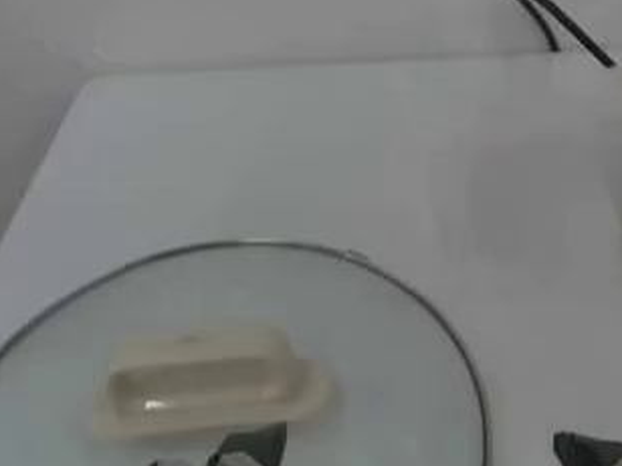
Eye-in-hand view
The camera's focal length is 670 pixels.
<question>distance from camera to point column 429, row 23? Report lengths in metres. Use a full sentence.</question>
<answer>Point column 429, row 23 has a depth from the camera of 0.629 metres.</answer>
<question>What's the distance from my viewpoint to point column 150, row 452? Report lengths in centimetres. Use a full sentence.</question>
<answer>The z-distance from the camera to point column 150, row 452 is 34.0 centimetres.</answer>
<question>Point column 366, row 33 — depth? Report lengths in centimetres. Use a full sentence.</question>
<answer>Point column 366, row 33 appears at a camera distance of 63.5 centimetres.</answer>
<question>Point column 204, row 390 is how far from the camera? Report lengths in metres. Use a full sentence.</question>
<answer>The camera sees point column 204, row 390 at a depth of 0.326 metres.</answer>
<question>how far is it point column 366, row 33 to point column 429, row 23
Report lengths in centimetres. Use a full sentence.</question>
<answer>The actual distance between point column 366, row 33 and point column 429, row 23 is close to 5.9 centimetres.</answer>
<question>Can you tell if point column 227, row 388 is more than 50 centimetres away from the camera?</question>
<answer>no</answer>
